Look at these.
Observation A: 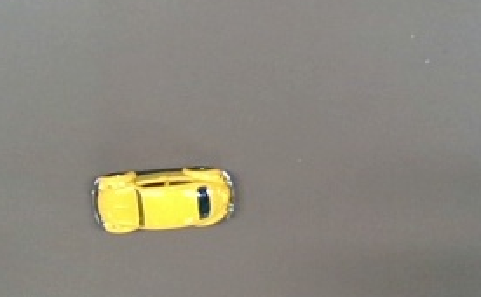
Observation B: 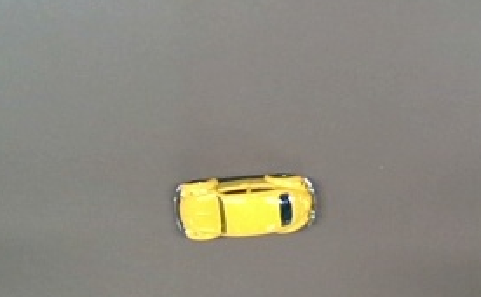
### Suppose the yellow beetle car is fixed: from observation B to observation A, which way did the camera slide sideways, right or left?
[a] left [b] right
[b]

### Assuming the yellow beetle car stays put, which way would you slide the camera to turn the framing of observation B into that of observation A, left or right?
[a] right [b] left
[a]

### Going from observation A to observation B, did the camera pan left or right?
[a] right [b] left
[b]

